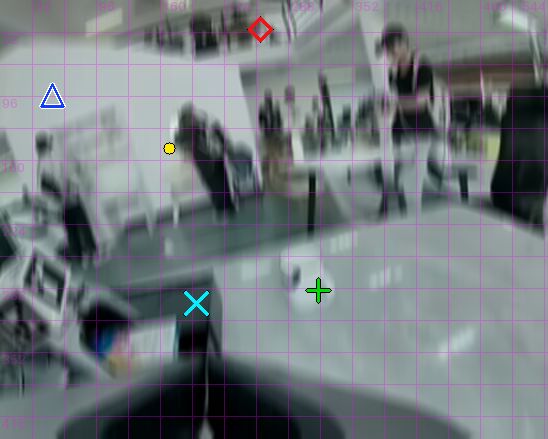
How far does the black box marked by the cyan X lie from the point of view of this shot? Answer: Around 0.4 metres.
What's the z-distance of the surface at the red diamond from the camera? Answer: Around 5.0 metres.
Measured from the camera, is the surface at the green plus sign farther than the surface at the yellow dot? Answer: No.
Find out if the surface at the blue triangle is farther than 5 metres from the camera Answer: No.
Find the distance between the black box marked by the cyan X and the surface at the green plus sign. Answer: Around 0.2 metres.
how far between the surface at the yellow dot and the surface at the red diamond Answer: Around 3.9 metres.
